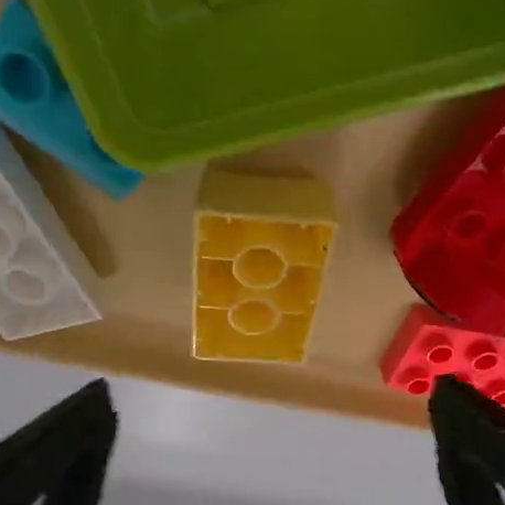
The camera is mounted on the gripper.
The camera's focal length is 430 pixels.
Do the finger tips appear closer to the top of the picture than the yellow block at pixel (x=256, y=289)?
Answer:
No
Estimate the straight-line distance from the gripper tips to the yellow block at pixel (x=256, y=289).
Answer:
Approx. 0.027 m
